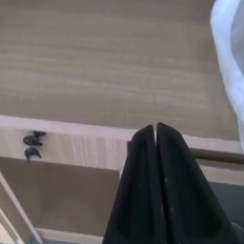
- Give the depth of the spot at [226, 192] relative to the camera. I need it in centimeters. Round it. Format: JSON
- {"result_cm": 126}
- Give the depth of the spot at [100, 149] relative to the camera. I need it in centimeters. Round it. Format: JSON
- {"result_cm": 60}
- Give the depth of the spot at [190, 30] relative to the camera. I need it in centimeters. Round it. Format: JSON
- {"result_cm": 67}
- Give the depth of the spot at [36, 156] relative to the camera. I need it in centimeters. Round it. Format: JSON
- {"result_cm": 61}
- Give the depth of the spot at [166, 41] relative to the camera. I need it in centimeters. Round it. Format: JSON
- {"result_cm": 65}
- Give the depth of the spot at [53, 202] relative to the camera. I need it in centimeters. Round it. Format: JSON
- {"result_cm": 109}
